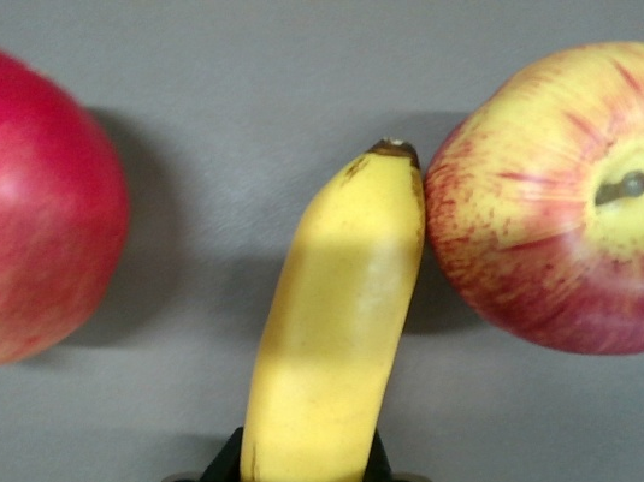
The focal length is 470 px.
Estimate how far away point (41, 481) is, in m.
0.162
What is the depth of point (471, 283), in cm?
11.5
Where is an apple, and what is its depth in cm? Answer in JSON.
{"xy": [572, 186], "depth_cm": 9.7}
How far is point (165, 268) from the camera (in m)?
0.157
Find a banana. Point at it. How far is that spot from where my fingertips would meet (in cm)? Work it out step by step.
Where the fingertips would meet: at (304, 469), depth ≈ 16.4 cm
Banana: at (349, 271), depth ≈ 12.0 cm
Ahead = object depth − fingertip depth = 12.0 − 16.4 = -4.4 cm
Right of the fingertips ≈ 1.4 cm
Down from the fingertips ≈ -6.8 cm
Total distance = √(ahead² + right² + down²) = √((-4.4)² + 1.4² + (-6.8)²) = 8.2 cm
